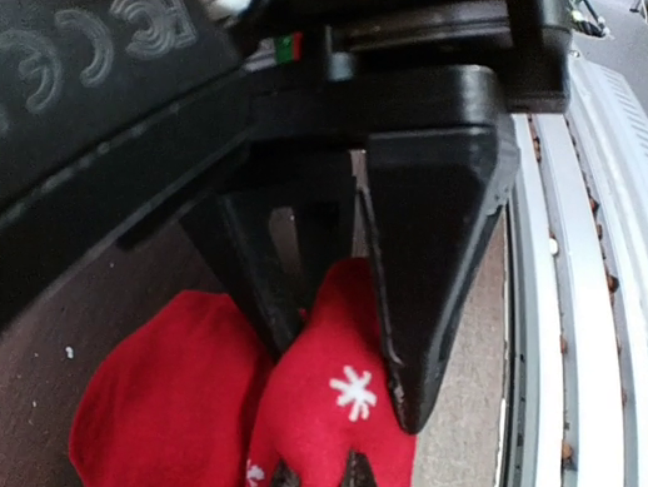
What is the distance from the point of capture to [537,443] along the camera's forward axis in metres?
0.121

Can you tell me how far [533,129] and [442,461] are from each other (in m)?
0.203

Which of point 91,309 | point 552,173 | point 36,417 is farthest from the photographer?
point 552,173

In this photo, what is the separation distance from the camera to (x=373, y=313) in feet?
0.339

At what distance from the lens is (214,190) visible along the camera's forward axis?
86 millimetres

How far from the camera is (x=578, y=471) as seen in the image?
11.4 cm

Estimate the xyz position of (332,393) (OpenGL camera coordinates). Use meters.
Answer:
(0.002, -0.032, -0.087)

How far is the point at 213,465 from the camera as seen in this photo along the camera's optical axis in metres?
0.099

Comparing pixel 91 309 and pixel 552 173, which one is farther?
pixel 552 173

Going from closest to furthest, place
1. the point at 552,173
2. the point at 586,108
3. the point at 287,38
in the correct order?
the point at 287,38, the point at 552,173, the point at 586,108

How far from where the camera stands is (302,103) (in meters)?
0.069

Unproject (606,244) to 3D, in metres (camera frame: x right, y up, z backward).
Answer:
(0.140, 0.000, -0.177)

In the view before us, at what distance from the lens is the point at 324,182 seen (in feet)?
0.400

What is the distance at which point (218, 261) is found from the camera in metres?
0.098

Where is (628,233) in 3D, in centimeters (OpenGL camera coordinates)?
(15.8, 0.6, -18.0)

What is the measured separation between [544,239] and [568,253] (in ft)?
0.043

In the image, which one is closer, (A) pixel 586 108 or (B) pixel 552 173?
(B) pixel 552 173

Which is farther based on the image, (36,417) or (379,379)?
(36,417)

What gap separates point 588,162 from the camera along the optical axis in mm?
214

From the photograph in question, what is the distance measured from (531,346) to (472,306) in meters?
0.029

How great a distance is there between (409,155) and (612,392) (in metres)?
0.141

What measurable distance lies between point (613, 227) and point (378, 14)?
187mm

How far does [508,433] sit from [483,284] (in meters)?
0.060
